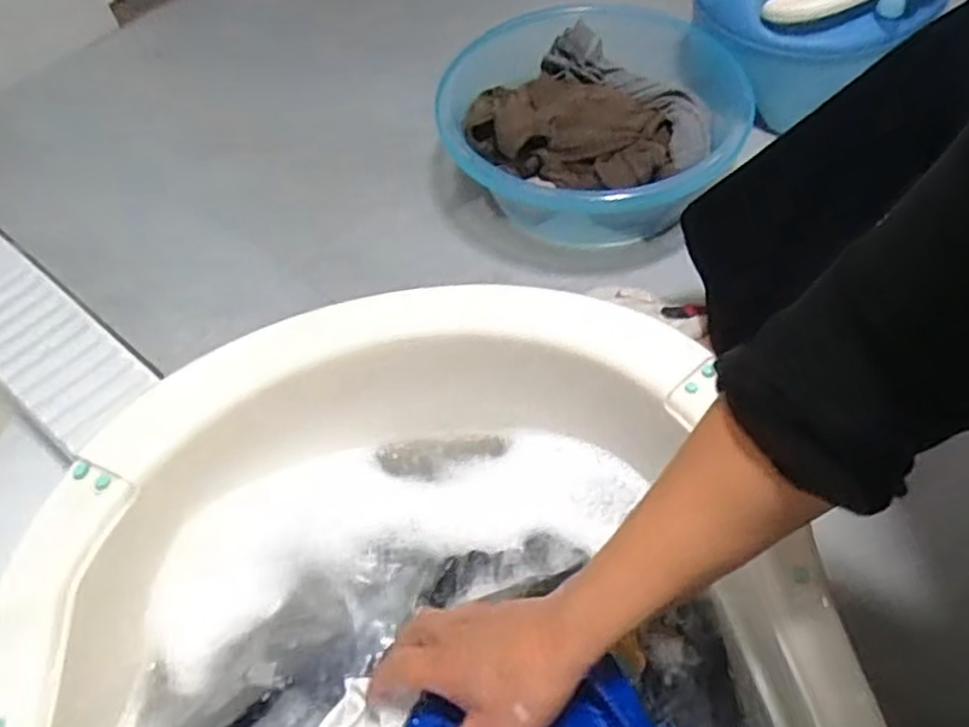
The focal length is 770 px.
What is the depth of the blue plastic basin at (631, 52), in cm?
96.4
